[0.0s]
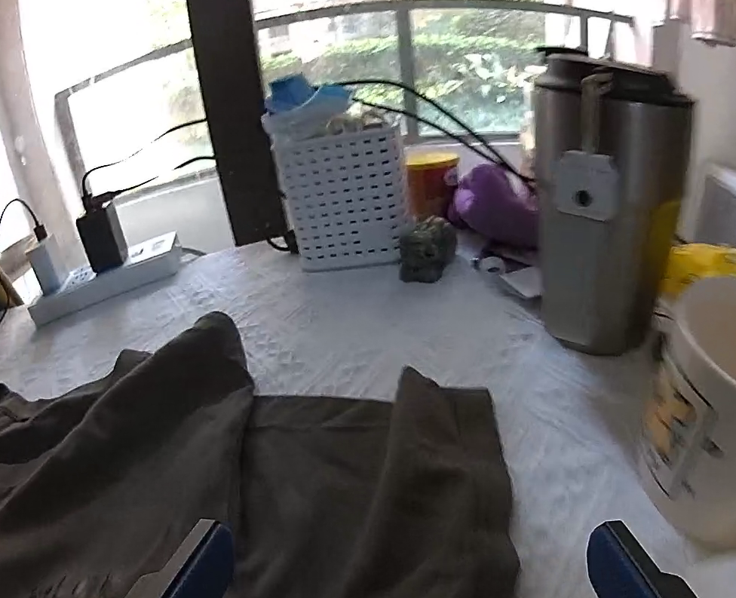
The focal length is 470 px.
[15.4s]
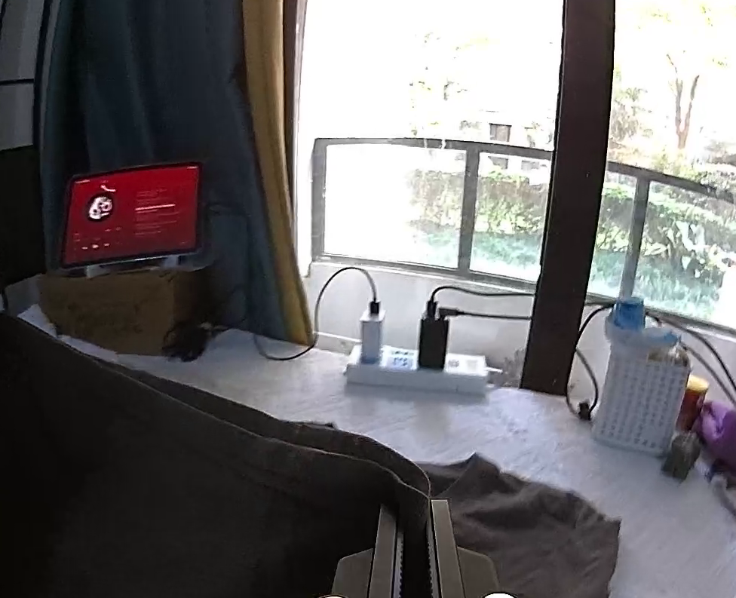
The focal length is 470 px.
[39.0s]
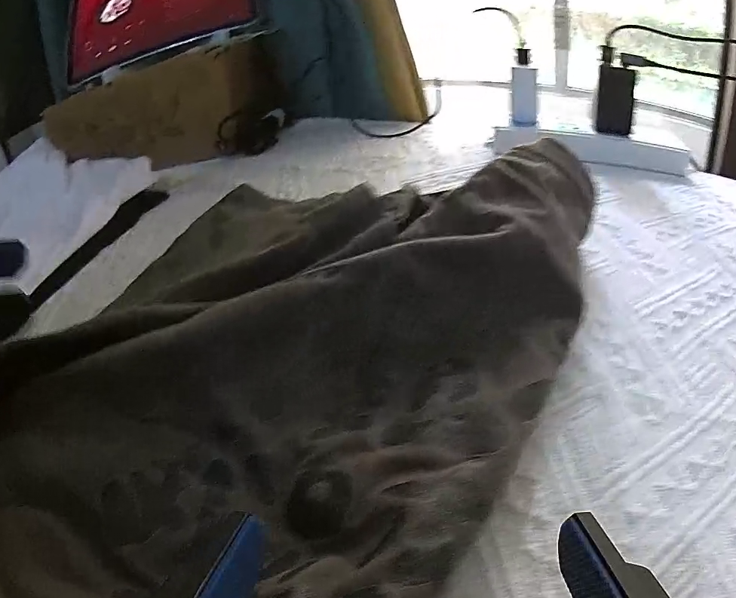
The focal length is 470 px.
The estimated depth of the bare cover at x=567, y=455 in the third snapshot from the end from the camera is 0.191 m.
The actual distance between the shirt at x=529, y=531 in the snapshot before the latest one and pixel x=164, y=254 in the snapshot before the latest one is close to 0.623 m.
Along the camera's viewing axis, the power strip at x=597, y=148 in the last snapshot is 0.368 m out.
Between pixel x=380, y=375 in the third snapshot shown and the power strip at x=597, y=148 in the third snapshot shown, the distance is 0.330 m.
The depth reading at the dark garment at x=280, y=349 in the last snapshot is 0.168 m.
